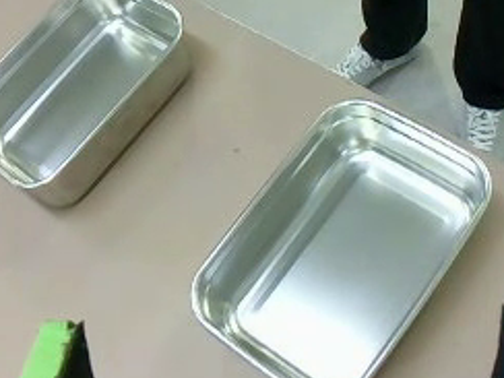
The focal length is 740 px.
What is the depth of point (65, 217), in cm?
56.9
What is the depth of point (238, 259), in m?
0.485
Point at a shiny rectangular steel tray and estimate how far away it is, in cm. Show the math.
Pixel: (329, 265)
Edges: (264, 186), (422, 303)
Size in the image = √((422 - 264)² + (303 - 186)²) = 197 px
Physical size ≈ 13.2 cm
Depth = focal length × physical size / size in the image = 740 × 13.2 / 197 = 49.6 cm
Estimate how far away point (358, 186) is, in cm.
53.1
